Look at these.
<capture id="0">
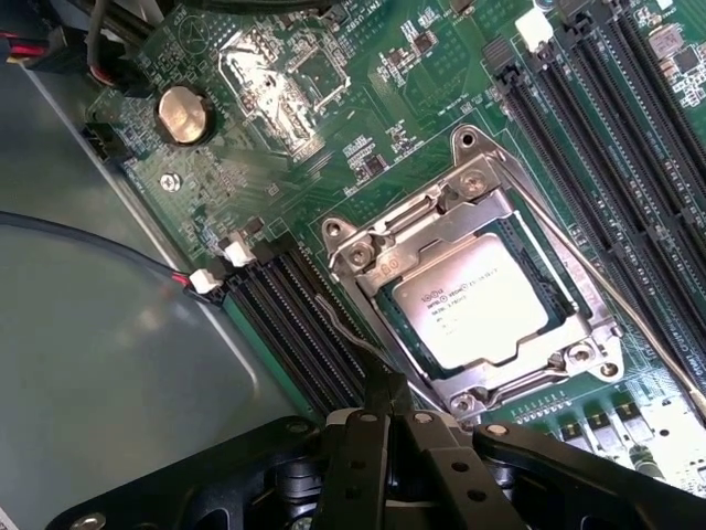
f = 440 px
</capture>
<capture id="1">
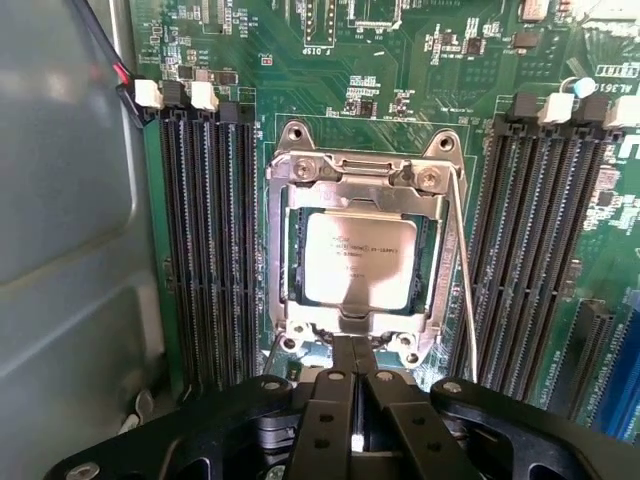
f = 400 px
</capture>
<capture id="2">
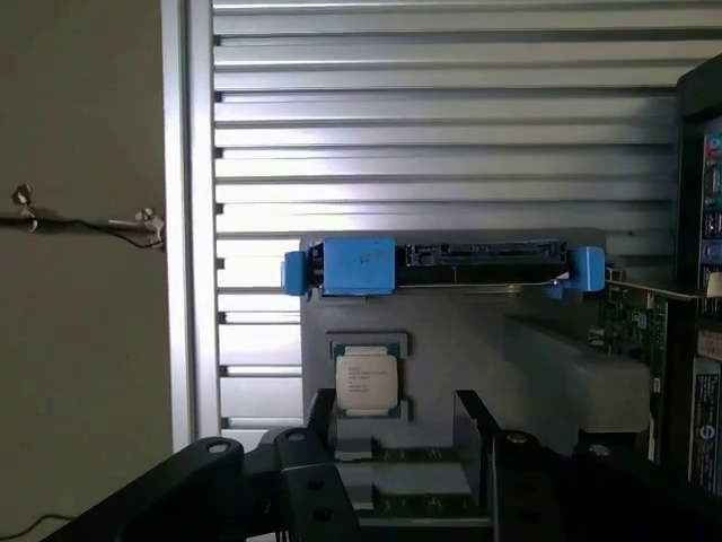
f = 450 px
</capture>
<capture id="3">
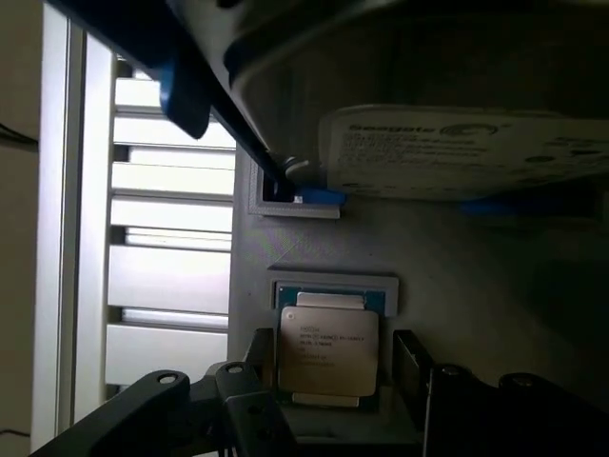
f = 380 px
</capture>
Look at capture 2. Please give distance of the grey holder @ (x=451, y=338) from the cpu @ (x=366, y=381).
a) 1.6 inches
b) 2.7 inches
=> b
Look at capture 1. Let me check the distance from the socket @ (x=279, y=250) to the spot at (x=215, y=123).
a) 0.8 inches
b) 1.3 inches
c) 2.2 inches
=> c
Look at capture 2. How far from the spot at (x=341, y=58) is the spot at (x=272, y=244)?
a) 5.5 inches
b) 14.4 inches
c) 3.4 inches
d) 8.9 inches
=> a
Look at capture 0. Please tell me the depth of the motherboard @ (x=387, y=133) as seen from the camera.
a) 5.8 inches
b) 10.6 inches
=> a
